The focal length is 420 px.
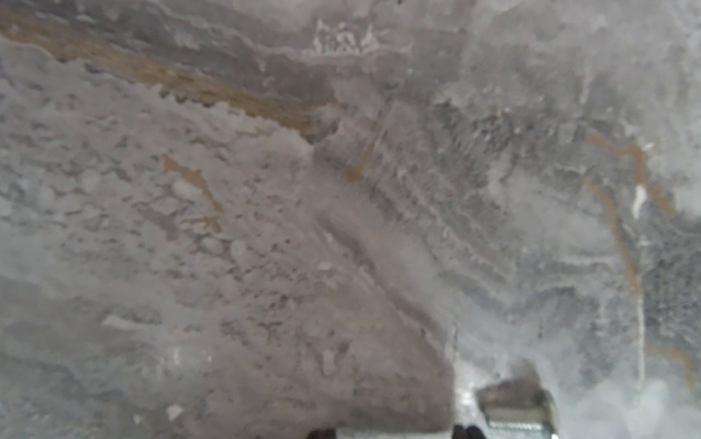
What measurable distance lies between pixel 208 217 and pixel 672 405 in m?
0.12

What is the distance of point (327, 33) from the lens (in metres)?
0.08

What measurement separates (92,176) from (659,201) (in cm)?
11.7

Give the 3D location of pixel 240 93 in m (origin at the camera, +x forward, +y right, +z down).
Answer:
(0.081, -0.020, -0.022)

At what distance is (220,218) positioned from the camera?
0.283 feet

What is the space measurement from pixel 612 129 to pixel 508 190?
25 mm

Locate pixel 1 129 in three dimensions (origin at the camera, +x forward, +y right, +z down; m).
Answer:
(0.081, -0.061, -0.015)

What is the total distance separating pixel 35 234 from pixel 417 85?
0.250ft

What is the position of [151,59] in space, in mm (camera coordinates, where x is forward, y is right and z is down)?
(79, -35, -27)

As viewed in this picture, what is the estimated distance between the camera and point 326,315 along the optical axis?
92mm

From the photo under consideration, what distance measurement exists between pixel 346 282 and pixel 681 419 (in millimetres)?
96

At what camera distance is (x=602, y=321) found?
96 millimetres

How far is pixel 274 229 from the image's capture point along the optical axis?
0.09 meters

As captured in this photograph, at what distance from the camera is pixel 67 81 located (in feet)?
0.26

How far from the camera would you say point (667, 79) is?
0.08m

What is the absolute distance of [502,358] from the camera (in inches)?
3.83

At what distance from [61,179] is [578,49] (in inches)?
4.00

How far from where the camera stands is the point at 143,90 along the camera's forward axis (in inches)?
3.15
